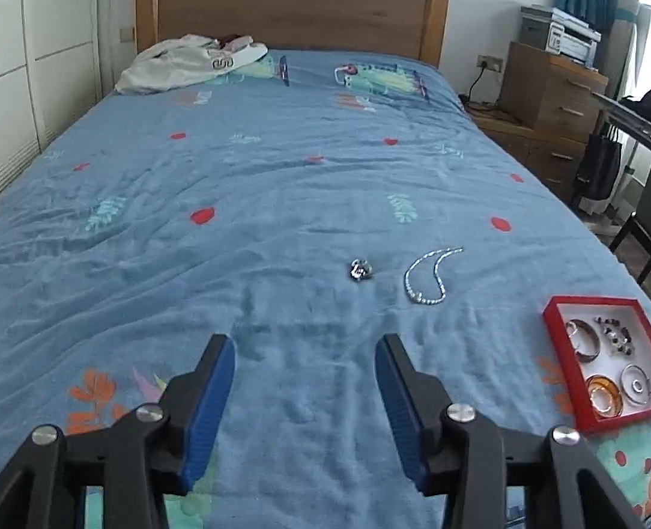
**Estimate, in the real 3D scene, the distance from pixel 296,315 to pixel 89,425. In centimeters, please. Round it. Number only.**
27

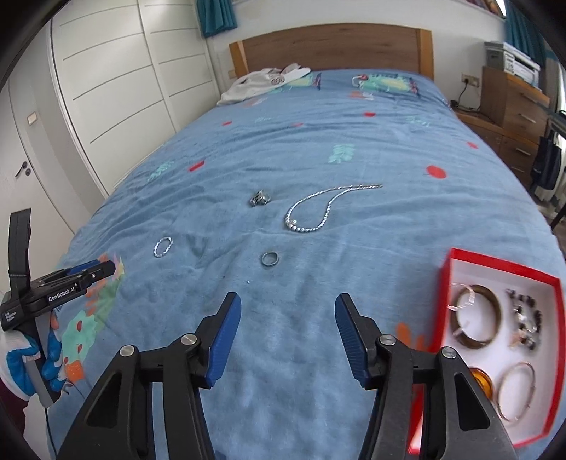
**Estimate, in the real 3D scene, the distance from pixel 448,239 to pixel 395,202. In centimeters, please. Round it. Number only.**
10

